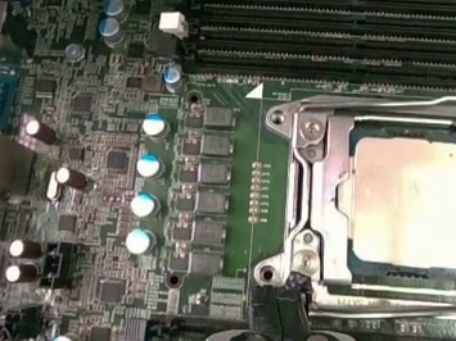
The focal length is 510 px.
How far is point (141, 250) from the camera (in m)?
0.172
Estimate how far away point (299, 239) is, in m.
0.176
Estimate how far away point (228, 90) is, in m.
0.197
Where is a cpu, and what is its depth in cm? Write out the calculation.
Location: (406, 205)
Edge pixels: (400, 266), (412, 138)
Size in the image = sqrt((412 - 400)^2 + (266 - 138)^2) = 129 px
True size: about 4.4 cm
Distance from the camera = focal length * true size / size in the image = 510 * 4.4 / 129 = 17.4 cm
